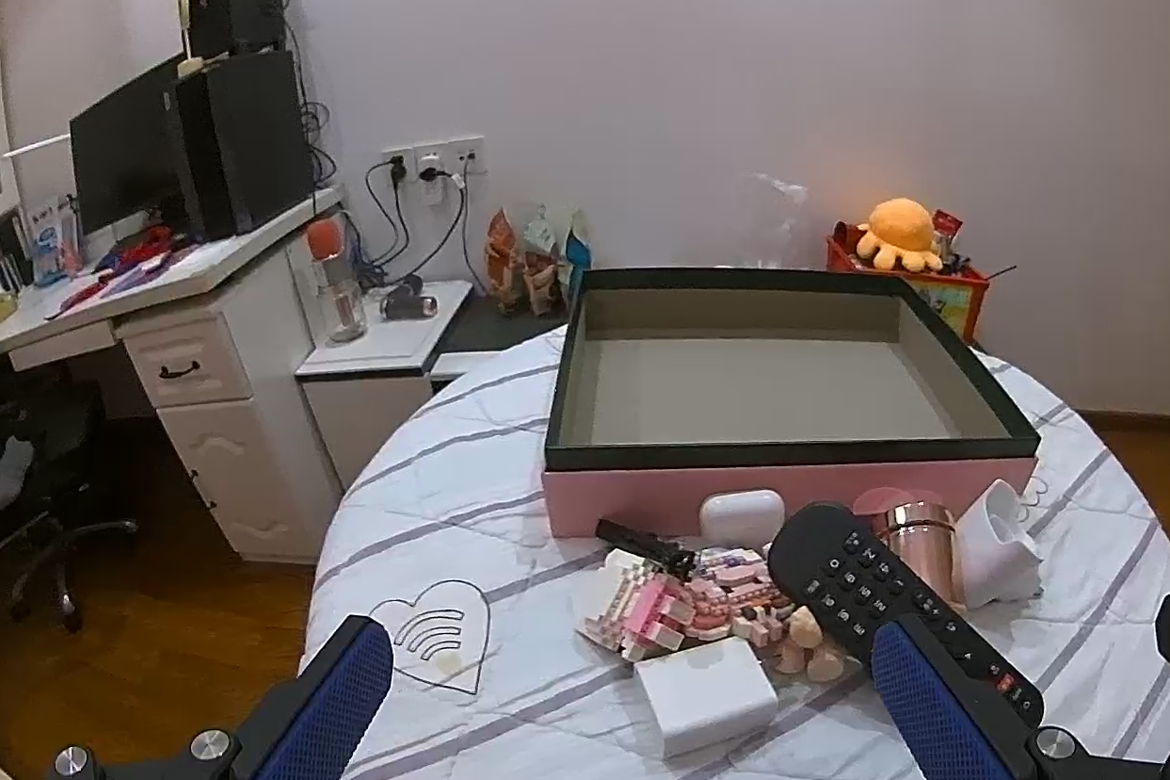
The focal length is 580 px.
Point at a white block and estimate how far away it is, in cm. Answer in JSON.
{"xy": [705, 697], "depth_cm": 21.4}
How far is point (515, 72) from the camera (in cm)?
102.5
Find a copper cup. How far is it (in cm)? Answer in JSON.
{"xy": [920, 530], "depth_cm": 25.1}
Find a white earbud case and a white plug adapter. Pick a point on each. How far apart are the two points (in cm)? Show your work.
White earbud case: pixel (741, 513), depth ≈ 27.8 cm
White plug adapter: pixel (1000, 549), depth ≈ 23.2 cm
Gap across the image ≈ 12.3 cm
Depth gap = 27.8 − 23.2 = 4.6 cm
Straight-line distance = √(gap across the image² + depth gap²) = √(12.3² + 4.6²) = 13.1 cm
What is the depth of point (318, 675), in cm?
8.3
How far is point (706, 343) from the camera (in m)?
0.466
